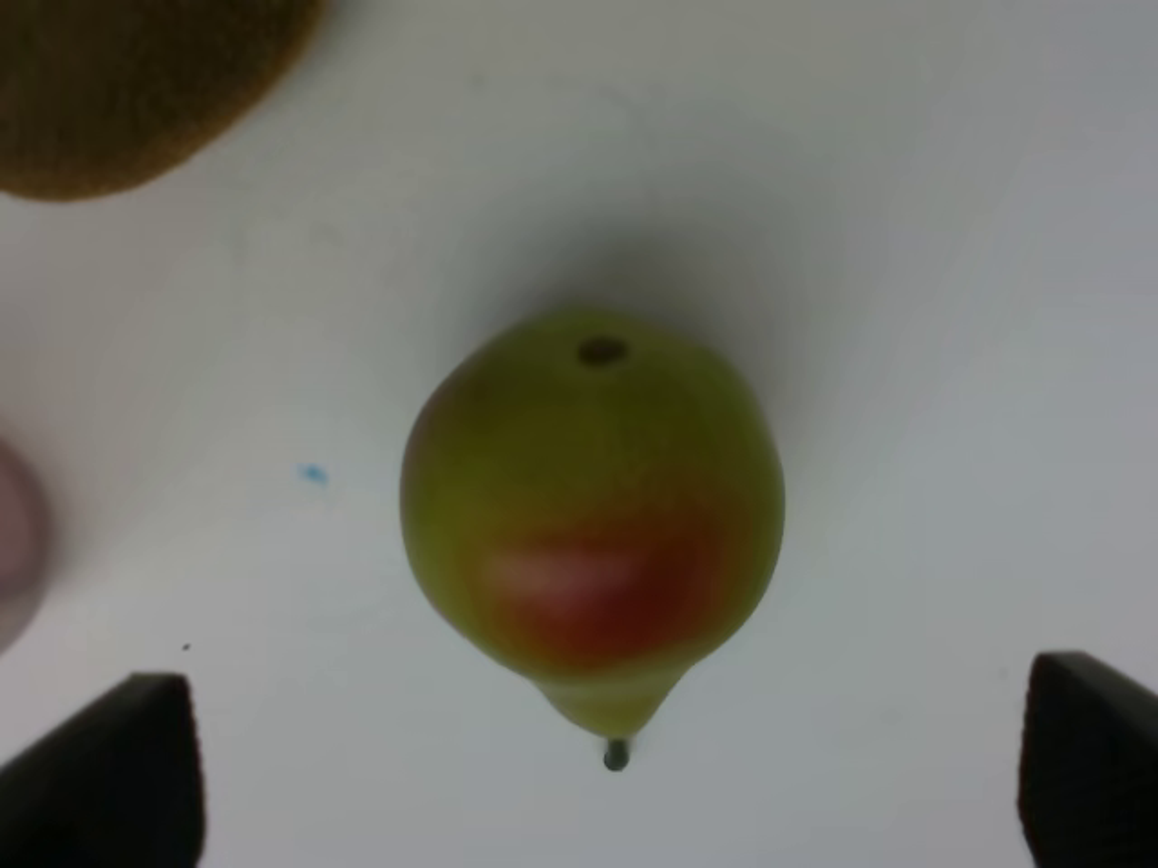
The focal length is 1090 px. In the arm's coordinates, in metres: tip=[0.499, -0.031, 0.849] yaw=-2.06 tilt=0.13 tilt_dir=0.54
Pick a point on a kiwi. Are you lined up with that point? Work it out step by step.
Kiwi: pixel (127, 82)
Going straight down, the gripper lands at: (643, 532)
Error right in the image ≈ -0.083 m
Error up in the image ≈ 0.066 m
Image right, in the arm's axes = (cos(yaw), sin(yaw)) = (cos(-2.06), sin(-2.06)) = (-0.470, -0.883)
Image up, in the arm's axes = (-sin(yaw), cos(yaw)) = (0.883, -0.470)
Move = error right × image right + error up × image up = -0.083 × (-0.470, -0.883) + 0.066 × (0.883, -0.470) = (0.097, 0.042) m
New position = tip + move = (0.499, -0.031) + (0.097, 0.042) = (0.596, 0.011) m
Distance to move = √(0.097² + 0.042²) = 0.106 m
Lined up (within 0.02 m)? 0.106 ≥ 0.02, so no
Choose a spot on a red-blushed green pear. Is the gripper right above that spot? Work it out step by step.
Red-blushed green pear: pixel (592, 516)
Going straight down, the gripper lands at: (643, 532)
Error right in the image ≈ -0.007 m
Error up in the image ≈ 0.003 m
Image right, in the arm's axes = (cos(yaw), sin(yaw)) = (cos(-2.06), sin(-2.06)) = (-0.470, -0.883)
Image up, in the arm's axes = (-sin(yaw), cos(yaw)) = (0.883, -0.470)
Move = error right × image right + error up × image up = -0.007 × (-0.470, -0.883) + 0.003 × (0.883, -0.470) = (0.006, 0.005) m
New position = tip + move = (0.499, -0.031) + (0.006, 0.005) = (0.505, -0.026) m
Distance to move = √(0.006² + 0.005²) = 0.008 m
Lined up (within 0.02 m)? 0.008 < 0.02, so yes
